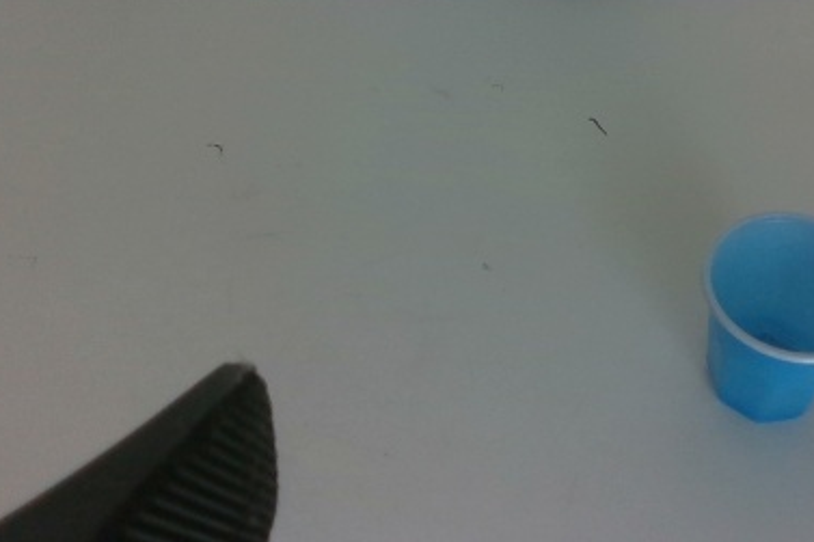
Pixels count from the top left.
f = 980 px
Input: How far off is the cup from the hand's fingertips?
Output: approximately 33.3 cm
